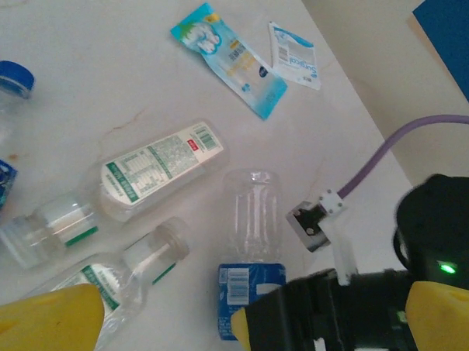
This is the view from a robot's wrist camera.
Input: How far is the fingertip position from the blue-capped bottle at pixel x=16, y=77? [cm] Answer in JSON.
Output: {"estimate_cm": 29.8}
